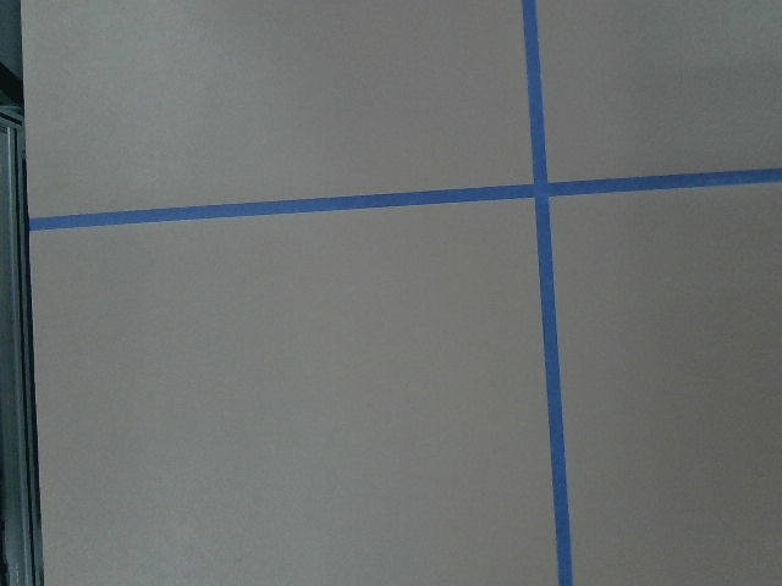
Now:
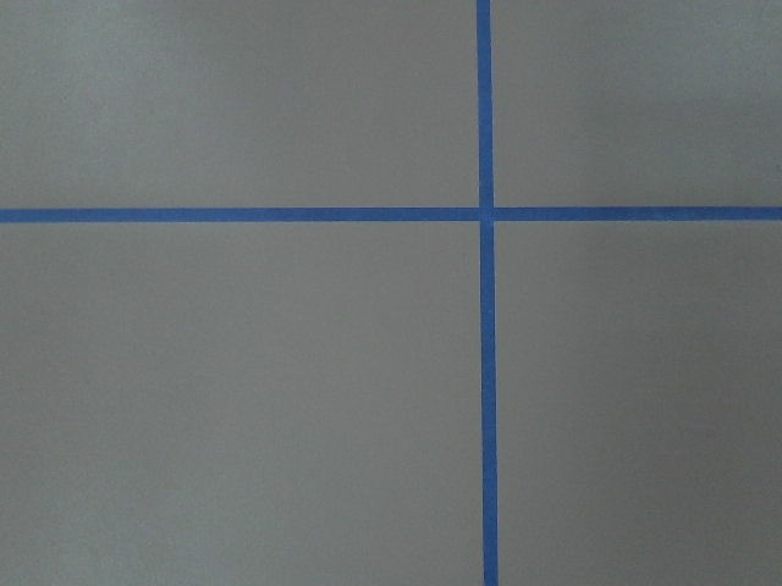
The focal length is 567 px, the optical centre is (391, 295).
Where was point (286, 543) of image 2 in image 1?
[367, 506]
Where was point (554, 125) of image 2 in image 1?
[604, 98]
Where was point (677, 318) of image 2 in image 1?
[735, 280]
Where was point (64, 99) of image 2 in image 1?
[141, 108]
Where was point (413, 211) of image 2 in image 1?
[470, 192]
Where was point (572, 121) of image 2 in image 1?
[622, 94]
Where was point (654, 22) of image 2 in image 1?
out of view
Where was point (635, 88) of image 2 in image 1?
[684, 56]
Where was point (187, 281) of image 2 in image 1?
[263, 269]
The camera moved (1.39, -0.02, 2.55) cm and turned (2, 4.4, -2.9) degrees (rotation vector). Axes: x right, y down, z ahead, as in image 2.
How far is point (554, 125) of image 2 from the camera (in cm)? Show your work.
In image 1: (604, 98)
Lens distortion: small
Without the rotation = (604, 98) rotated by (-2, -4.4, 2.9) degrees = (562, 134)
Disparity in y = 134 − 125 = 9 px, too small to triangulate
Estimated depth ≈ 39.7 cm
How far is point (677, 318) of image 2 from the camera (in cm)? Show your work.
In image 1: (735, 280)
Lens distortion: small
Without the rotation = (735, 280) rotated by (-2, -4.4, 2.9) degrees = (678, 316)
Disparity in y = 316 − 318 = -2 px, too small to triangulate
Estimated depth ≈ 38.9 cm
